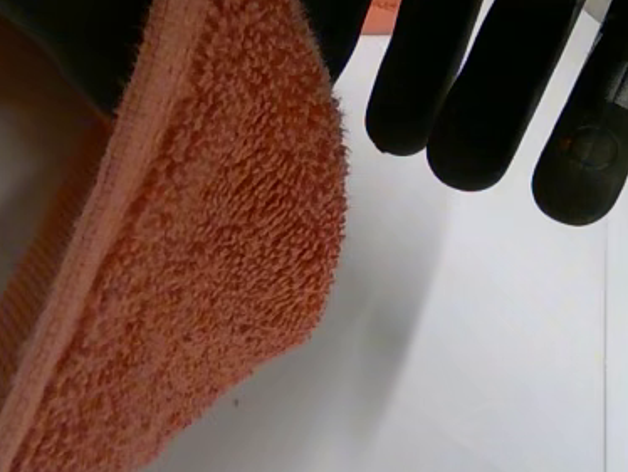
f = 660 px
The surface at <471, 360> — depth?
roughly 21.8 centimeters
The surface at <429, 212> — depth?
roughly 25.6 centimeters
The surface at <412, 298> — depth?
roughly 22.1 centimeters
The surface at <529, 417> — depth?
roughly 21.6 centimeters
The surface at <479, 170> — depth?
roughly 12.6 centimeters
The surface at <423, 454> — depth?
roughly 18.6 centimeters
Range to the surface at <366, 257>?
roughly 22.1 centimeters
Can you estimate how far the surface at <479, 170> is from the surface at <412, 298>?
roughly 10.1 centimeters
